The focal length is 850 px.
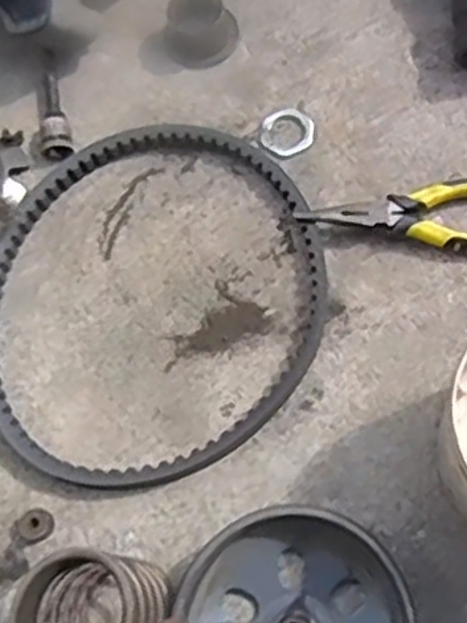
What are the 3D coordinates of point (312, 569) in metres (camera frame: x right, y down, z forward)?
(0.048, 0.148, 0.525)

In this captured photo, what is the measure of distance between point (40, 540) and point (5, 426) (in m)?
0.071

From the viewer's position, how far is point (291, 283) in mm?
586

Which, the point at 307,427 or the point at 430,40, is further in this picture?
the point at 430,40

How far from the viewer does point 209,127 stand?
627mm

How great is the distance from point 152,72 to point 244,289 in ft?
0.628

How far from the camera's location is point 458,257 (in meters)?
0.573

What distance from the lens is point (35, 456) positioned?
0.555 m

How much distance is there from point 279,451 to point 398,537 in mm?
88

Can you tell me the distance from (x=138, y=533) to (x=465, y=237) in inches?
10.90

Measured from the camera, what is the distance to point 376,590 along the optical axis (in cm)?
51.6

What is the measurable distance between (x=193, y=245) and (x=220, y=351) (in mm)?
78

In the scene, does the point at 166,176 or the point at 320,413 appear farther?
the point at 166,176

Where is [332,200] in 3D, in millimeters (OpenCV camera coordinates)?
(71, -79, 599)

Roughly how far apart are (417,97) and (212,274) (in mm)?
202

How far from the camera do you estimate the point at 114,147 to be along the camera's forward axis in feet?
2.027

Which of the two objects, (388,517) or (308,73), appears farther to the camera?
(308,73)

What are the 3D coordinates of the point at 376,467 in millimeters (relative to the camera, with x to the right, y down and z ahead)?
(90, 95, 543)

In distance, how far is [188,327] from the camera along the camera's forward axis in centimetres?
58.7

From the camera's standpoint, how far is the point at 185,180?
0.621 meters

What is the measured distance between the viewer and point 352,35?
0.636 m
